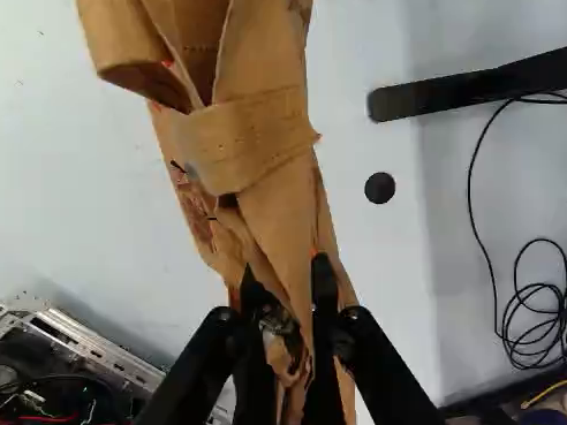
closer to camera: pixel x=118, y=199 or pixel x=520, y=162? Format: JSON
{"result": "pixel x=118, y=199"}
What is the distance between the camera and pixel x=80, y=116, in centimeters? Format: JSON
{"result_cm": 50.2}
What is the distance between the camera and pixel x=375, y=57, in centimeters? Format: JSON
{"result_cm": 54.5}
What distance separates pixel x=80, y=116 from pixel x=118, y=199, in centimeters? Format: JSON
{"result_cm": 16.3}
